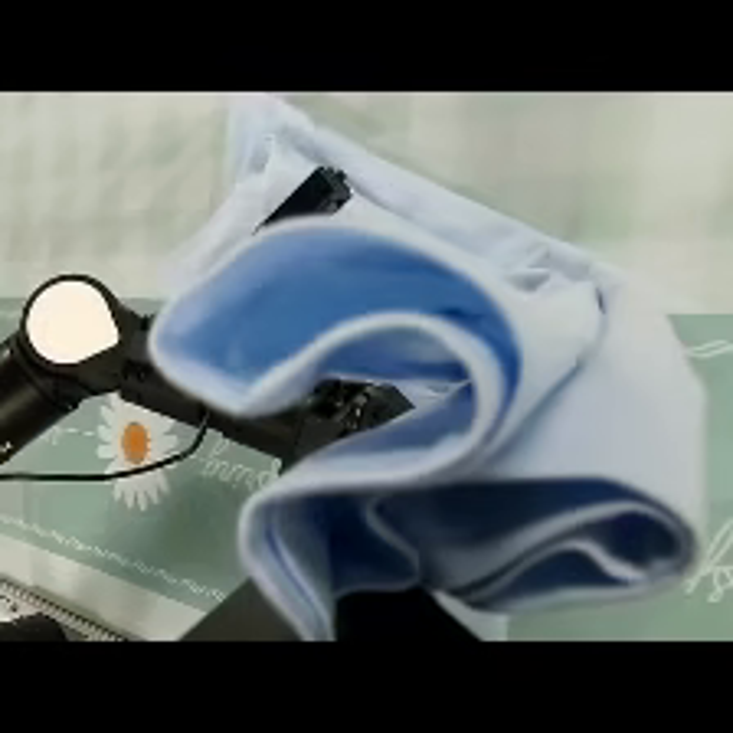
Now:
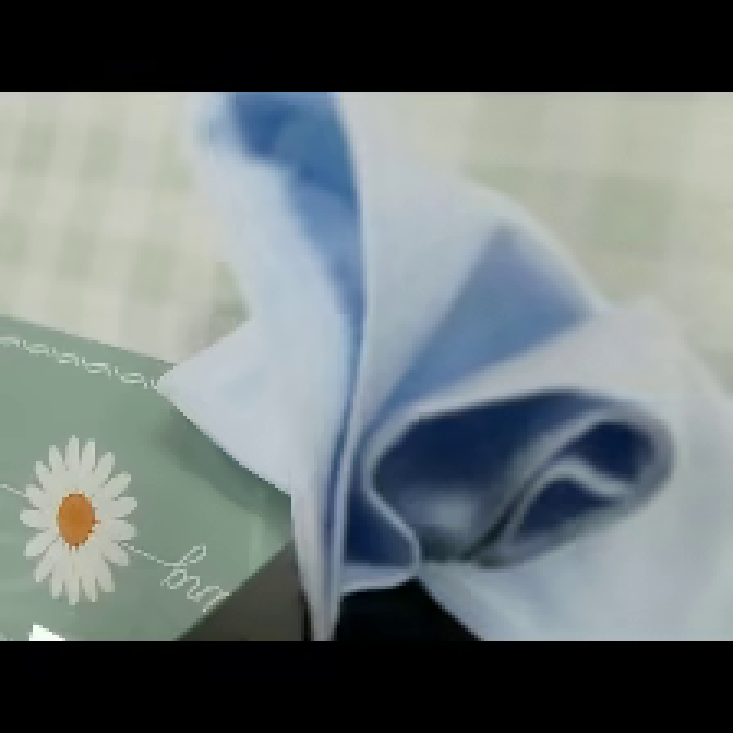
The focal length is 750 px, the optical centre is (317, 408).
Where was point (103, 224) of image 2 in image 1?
[107, 201]
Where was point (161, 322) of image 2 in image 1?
[161, 266]
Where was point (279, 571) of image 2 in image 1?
on the gripper
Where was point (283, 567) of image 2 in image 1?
on the gripper
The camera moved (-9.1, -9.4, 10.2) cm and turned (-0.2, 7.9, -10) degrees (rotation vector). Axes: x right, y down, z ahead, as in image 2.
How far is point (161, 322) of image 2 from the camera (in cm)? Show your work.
Match in image 1: (161, 266)
Lens distortion: small
With the camera's turn undone = (161, 266) rotated by (0.2, -7.9, 10) degrees = (78, 223)
Disparity in y = 223 - 322 = -99 px
Pixels from centre = 223 - 408 = -185 px
Depth = (focal length × move down - pixels from centre × move ahead) / disparity = (750 × (-9.4) - (-185) × 10.2) / (-99) = (-7050 - (-1887)) / (-99) = -5163 / (-99) = 52.2 cm
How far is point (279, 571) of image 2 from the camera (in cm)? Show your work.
Match in image 1: it moves with the camera, so can't triangulate
Depth ≈ 16.5 cm
